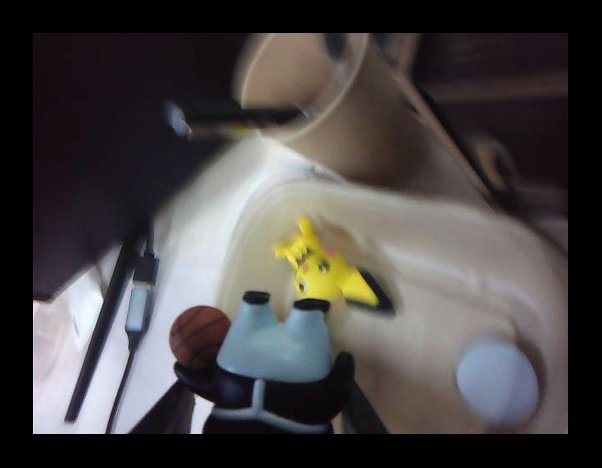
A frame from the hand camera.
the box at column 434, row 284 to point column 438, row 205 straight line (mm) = 46
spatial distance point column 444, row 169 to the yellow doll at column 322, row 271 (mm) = 90
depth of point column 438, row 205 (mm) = 172
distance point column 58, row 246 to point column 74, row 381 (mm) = 167
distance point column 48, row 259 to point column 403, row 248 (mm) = 325
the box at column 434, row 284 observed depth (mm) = 195
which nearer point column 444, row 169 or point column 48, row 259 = point column 444, row 169
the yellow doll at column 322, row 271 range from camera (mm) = 221
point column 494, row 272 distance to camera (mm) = 173
